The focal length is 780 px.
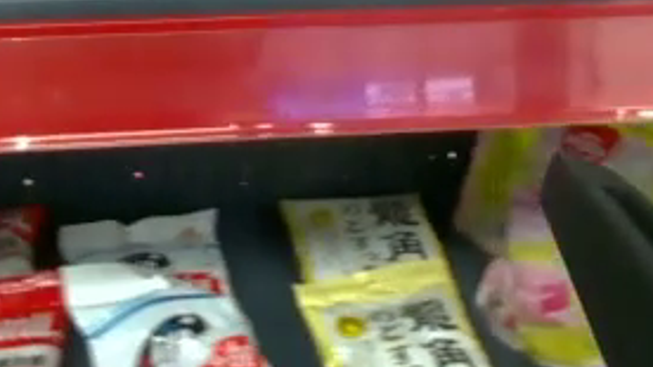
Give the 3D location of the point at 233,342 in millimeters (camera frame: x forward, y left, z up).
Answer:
(543, 67, -112)

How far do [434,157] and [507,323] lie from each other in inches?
6.30

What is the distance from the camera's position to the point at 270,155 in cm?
67.9

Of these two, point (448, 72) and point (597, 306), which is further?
point (448, 72)

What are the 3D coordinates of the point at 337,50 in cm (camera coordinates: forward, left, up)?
(24.6, -0.2, 4.1)

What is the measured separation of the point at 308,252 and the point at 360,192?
0.298 feet

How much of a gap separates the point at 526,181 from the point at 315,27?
1.290 ft

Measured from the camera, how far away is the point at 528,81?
10.53 inches

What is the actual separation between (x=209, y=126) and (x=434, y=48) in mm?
74

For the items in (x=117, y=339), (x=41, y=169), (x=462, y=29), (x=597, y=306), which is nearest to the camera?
(x=597, y=306)

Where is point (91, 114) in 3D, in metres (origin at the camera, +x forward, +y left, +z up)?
(0.231, 0.072, 0.021)

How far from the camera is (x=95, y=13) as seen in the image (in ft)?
0.744

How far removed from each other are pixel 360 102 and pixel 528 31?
57mm

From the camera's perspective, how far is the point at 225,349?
0.539m

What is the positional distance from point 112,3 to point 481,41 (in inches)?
4.56

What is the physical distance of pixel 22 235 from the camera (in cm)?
61.9

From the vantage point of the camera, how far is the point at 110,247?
0.625 m

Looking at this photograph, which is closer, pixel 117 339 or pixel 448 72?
pixel 448 72

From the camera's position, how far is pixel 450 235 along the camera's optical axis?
0.726 meters

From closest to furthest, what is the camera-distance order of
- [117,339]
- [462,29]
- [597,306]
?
[597,306], [462,29], [117,339]

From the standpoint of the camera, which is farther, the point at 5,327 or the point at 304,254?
the point at 304,254

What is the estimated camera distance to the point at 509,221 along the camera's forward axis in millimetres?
622

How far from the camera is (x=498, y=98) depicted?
0.267 metres
